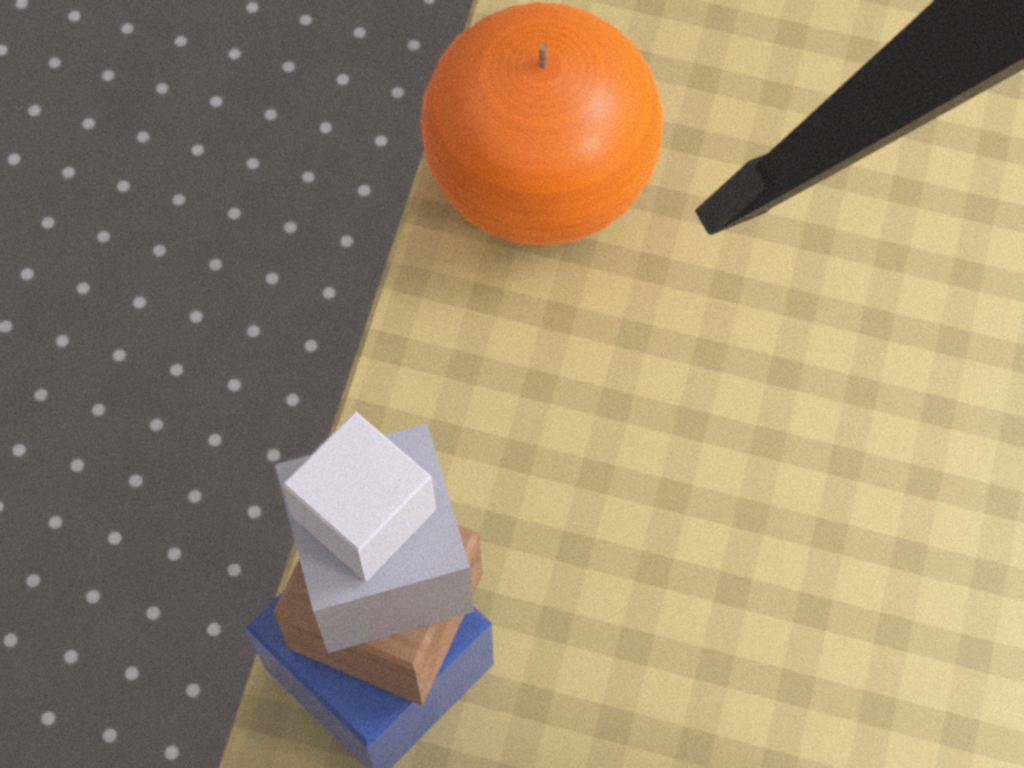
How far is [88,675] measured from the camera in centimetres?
141.6

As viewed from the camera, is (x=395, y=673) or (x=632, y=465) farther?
(x=632, y=465)

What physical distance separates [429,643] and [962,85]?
236mm

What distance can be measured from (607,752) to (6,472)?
0.988 metres

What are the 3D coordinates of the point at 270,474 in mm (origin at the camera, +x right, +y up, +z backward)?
(-182, -68, -1474)

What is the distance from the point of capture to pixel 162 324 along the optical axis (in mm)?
1522

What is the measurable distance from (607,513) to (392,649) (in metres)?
0.126

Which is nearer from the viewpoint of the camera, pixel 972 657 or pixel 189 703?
pixel 972 657

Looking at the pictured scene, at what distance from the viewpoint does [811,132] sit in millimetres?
351

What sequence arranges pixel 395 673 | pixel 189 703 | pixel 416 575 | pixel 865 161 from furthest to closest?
pixel 189 703, pixel 865 161, pixel 395 673, pixel 416 575

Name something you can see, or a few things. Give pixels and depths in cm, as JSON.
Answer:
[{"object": "cube", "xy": [360, 496], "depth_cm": 44.8}]

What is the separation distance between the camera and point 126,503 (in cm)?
146.6

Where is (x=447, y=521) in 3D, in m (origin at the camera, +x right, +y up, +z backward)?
(-0.016, -0.033, -0.471)

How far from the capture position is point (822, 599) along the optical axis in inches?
23.43

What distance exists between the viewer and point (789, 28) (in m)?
0.673

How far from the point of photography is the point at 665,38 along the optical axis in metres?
0.672

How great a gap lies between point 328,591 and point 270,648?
0.083 metres

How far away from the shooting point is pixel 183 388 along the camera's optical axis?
150.1 cm
